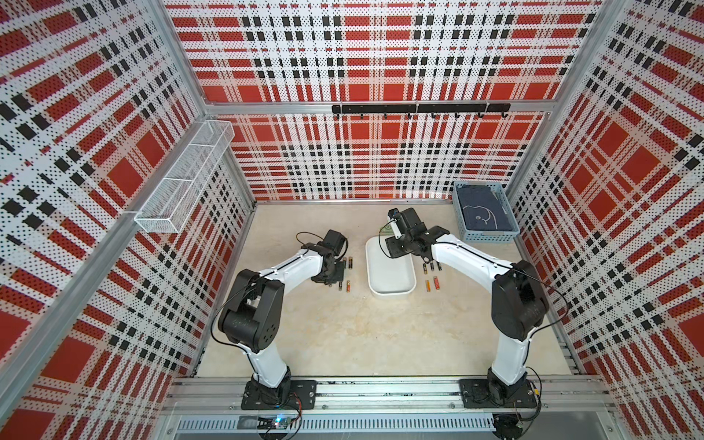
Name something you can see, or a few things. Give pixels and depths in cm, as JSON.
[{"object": "white wire mesh shelf", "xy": [166, 209], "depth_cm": 69.7}, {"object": "green circuit board", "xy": [282, 422], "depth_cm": 69.9}, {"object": "black hook rail", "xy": [456, 108], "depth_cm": 90.3}, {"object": "aluminium base rail", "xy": [343, 407], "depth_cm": 74.2}, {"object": "dark blue cloth in basket", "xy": [482, 208], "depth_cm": 109.6}]
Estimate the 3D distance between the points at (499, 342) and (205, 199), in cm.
99.7
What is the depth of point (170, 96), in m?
0.779
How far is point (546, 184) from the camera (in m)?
1.004
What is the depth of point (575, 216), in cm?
86.4
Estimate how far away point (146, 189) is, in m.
0.673
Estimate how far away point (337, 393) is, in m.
0.768
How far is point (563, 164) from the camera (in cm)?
91.5
